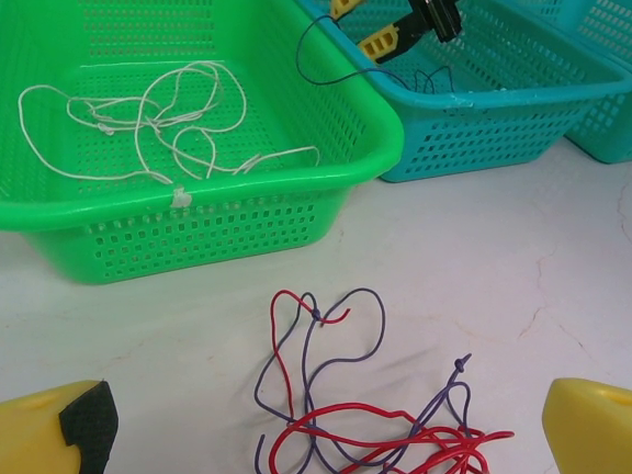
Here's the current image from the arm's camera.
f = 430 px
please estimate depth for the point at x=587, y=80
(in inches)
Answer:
The depth is 16.2 in.
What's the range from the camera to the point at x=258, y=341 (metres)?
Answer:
The camera is 0.266 m from the point at x=258, y=341.
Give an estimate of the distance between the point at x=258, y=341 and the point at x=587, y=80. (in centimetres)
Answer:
Straight line: 39.7 cm.
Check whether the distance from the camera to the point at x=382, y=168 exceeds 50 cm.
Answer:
no
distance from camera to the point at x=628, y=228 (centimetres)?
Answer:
Somewhere near 39.5 cm.
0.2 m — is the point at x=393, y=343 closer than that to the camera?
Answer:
no
